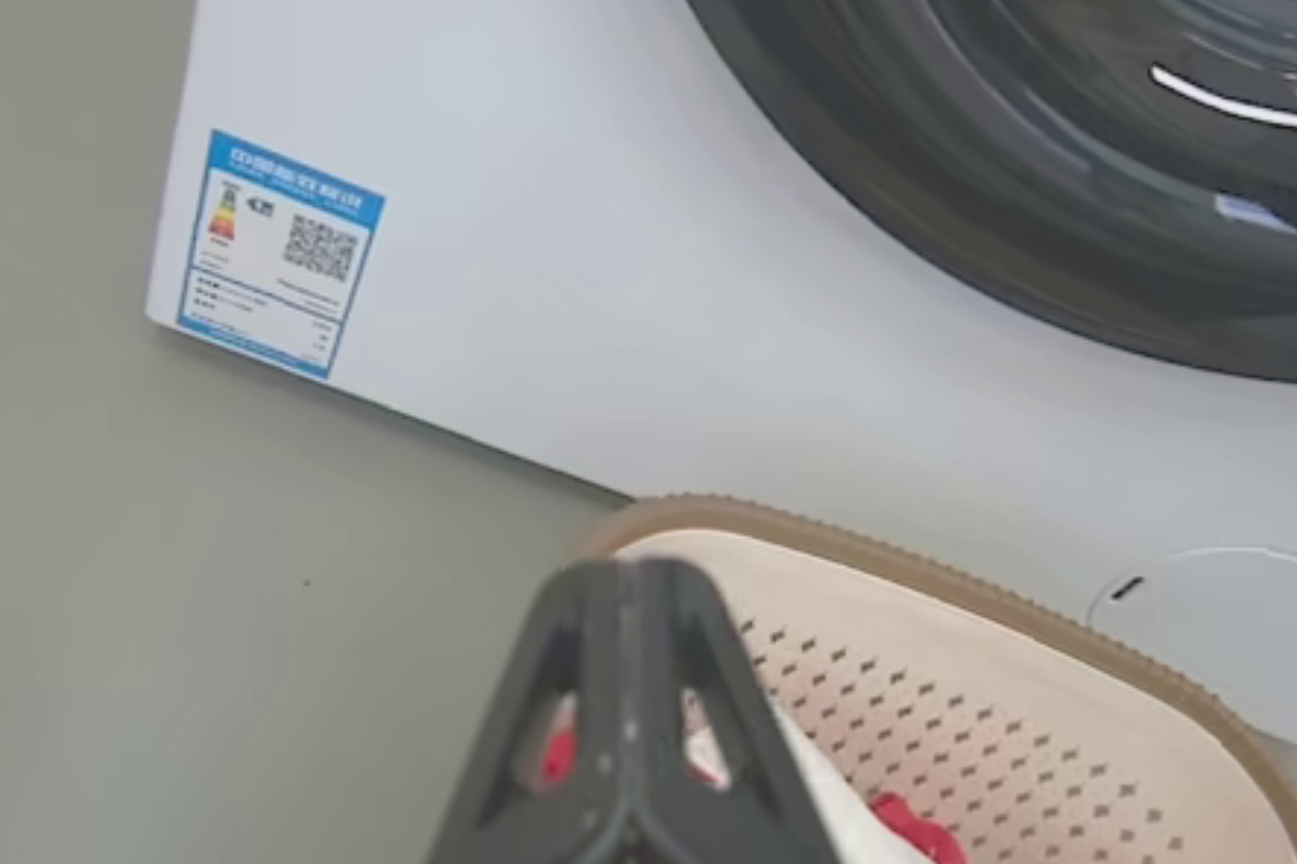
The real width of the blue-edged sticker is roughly 6.7 cm.
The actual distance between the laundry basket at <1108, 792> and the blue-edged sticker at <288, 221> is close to 39.4 cm.
